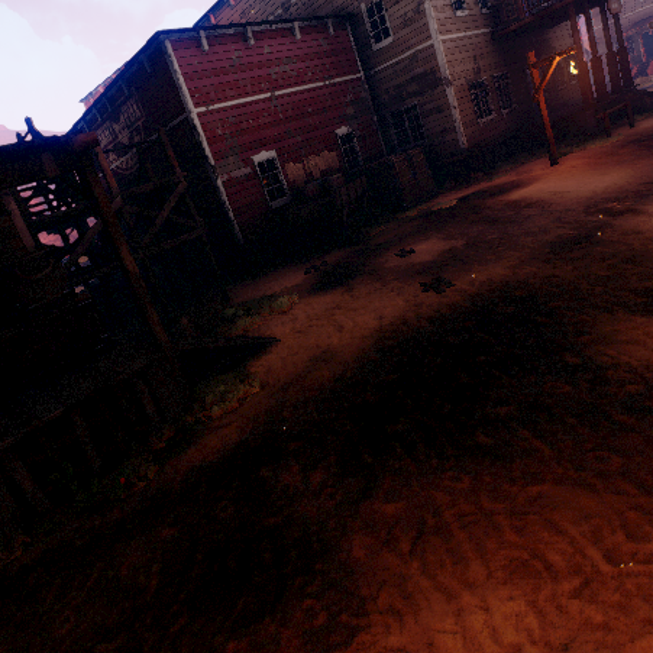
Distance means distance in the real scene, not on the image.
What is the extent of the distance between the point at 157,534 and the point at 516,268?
6.16 meters

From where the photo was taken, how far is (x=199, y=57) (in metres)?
12.2

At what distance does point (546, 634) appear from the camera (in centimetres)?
262

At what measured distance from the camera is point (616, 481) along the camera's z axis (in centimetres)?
334

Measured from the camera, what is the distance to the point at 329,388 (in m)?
5.70

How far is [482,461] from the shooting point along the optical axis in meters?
3.86

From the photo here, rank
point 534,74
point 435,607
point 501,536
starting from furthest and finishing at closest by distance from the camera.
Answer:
point 534,74 > point 501,536 > point 435,607

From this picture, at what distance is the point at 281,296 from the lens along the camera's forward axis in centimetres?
1021

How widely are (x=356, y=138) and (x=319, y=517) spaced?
51.6ft

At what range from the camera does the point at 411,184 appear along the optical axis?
1576 cm

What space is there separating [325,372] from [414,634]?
353 centimetres

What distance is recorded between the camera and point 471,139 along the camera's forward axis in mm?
16896

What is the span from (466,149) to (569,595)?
53.6 feet

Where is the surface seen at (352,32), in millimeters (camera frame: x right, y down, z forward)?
(958, -11400, 17034)

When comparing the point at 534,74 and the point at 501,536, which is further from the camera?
the point at 534,74

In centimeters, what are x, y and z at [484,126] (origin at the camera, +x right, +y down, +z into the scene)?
(585, -761, 1751)

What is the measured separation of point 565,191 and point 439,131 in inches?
284

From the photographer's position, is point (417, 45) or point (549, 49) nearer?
point (417, 45)

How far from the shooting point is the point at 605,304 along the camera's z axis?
554cm

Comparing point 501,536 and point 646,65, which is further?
point 646,65

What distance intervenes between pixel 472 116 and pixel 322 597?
17549 millimetres

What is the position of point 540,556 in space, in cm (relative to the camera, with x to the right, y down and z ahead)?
(122, 132, 301)

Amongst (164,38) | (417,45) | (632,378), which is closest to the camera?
(632,378)
